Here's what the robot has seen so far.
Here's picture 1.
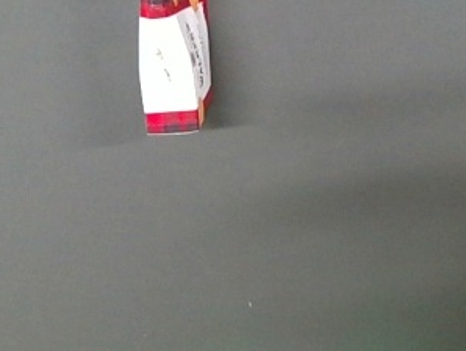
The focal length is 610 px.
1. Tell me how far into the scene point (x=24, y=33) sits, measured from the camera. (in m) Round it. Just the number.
0.54
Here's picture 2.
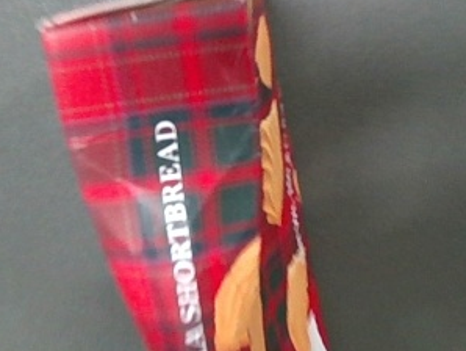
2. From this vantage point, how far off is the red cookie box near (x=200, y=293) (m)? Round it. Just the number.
0.13
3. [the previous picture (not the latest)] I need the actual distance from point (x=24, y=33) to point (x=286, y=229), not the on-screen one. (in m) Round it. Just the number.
0.31
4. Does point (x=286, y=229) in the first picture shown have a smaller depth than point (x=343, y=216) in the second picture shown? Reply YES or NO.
NO
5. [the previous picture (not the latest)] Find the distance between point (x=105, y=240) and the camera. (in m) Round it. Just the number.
0.62
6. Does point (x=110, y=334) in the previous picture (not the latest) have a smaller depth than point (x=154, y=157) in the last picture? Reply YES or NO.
NO
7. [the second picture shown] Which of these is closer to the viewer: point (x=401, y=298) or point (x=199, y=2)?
point (x=199, y=2)
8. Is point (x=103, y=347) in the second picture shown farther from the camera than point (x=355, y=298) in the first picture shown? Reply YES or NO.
NO
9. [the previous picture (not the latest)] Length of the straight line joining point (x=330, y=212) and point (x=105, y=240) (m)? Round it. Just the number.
0.23
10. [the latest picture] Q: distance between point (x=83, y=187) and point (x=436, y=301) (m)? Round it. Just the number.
0.17
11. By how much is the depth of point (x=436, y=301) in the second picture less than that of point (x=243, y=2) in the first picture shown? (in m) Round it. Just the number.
0.29
